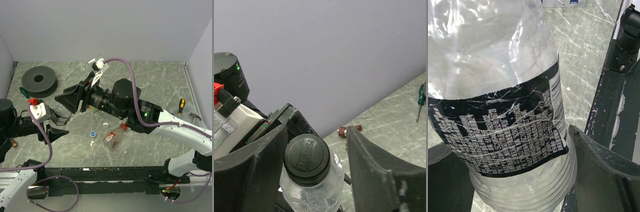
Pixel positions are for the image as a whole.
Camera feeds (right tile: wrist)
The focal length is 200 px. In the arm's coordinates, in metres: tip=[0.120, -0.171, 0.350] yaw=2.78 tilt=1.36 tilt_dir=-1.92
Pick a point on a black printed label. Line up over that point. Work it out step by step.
Black printed label: pixel (502, 128)
Going straight down, the gripper lands at: (527, 129)
Gap right in the picture ≈ -0.003 m
Gap up in the picture ≈ -0.025 m
Picture right, in the arm's axes = (cos(yaw), sin(yaw)) = (cos(2.78), sin(2.78)) = (-0.935, 0.354)
Picture up, in the arm's axes = (-sin(yaw), cos(yaw)) = (-0.354, -0.935)
Move = gap right × picture right + gap up × picture up = -0.003 × (-0.935, 0.354) + (-0.025) × (-0.354, -0.935) = (0.012, 0.022) m
Target = tip + move = (0.120, -0.171) + (0.012, 0.022) = (0.132, -0.149) m
Length of the move = √(0.012² + 0.022²) = 0.025 m
Lined up before the move (within 0.02 m)? 0.025 ≥ 0.02, so no
